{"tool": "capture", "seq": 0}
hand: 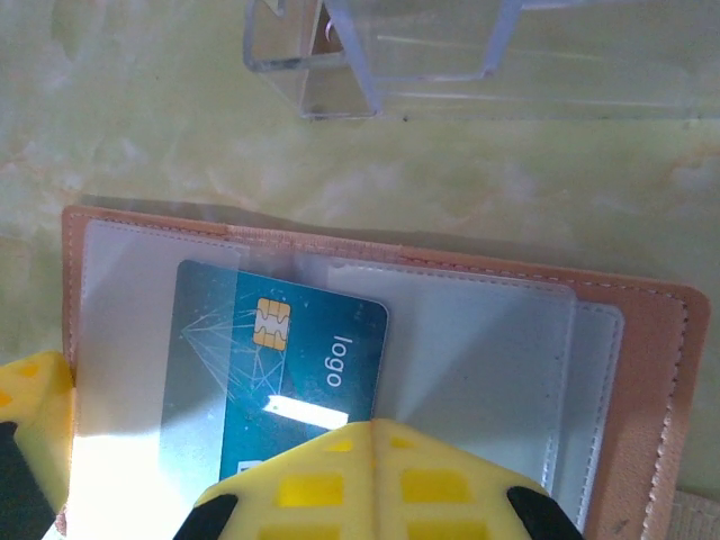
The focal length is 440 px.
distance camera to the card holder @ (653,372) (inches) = 3.4
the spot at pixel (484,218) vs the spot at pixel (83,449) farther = spot at pixel (83,449)
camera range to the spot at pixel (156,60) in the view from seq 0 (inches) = 4.7
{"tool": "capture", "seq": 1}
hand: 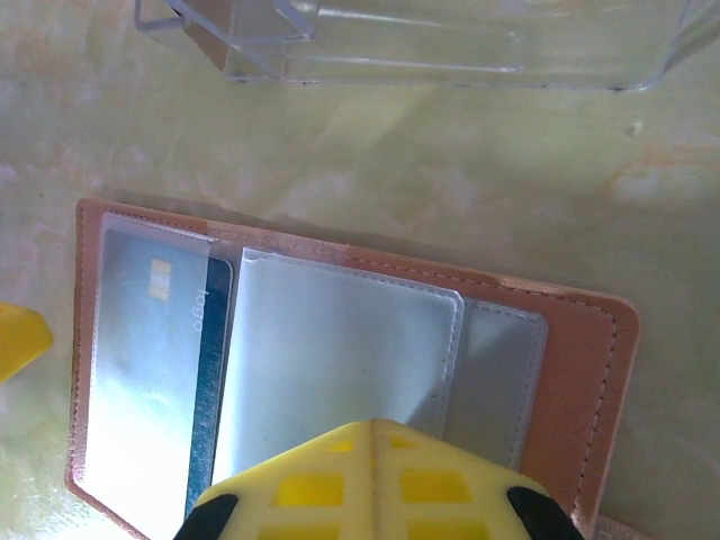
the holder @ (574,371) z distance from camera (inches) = 3.2
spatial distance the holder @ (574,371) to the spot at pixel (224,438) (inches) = 3.5
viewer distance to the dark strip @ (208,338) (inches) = 4.6
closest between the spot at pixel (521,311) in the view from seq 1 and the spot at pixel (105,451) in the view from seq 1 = spot at pixel (521,311) in the view from seq 1
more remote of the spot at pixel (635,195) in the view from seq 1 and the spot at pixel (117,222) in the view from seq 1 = spot at pixel (117,222) in the view from seq 1
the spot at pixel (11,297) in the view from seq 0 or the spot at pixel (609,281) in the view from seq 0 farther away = spot at pixel (11,297) in the view from seq 0
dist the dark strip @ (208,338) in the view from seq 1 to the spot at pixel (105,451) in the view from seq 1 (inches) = 2.6
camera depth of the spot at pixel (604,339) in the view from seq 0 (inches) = 3.4
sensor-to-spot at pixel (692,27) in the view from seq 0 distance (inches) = 3.2
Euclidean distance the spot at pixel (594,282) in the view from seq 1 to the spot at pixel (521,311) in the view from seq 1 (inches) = 0.6
